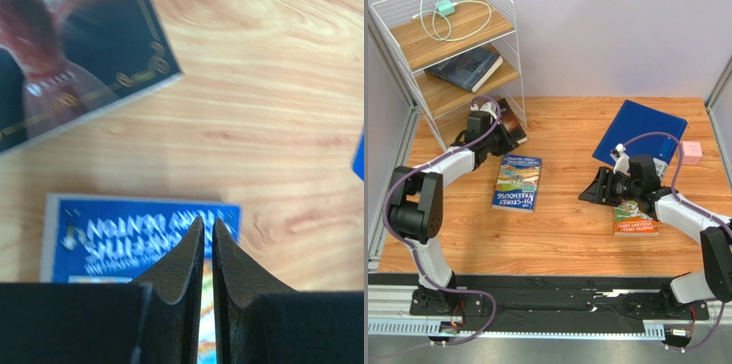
> Give the depth of pixel (x=116, y=141) relative to the camera. No need to be exact. Say it as you would aloud.
Twenty-two centimetres.
> Let me know the depth of the blue Treehouse book near (x=125, y=236). No need to be exact. Say it as you would aloud.
Twenty centimetres.
> distance from the blue Treehouse book near (x=125, y=236) to pixel (x=27, y=117)? No need to be exact. Say it as you would aloud.
Eight centimetres.
> Camera distance of pixel (x=111, y=279)? No need to be exact. Say it as you would aloud.
Nineteen centimetres.
> Depth estimate for pixel (x=345, y=47), please. No need to be exact. Say it as you would aloud.
Thirty-three centimetres.
> I want the one farther from the camera, pixel (x=26, y=122) or pixel (x=338, y=213).
Pixel (x=338, y=213).
> What's the camera depth reading for pixel (x=225, y=60)? No need to be exact. Say it as you would aloud.
Twenty-six centimetres.
> Pixel (x=111, y=279) is how far from pixel (x=225, y=60)? No need to be exact. Say it as you would aloud.
Eighteen centimetres.
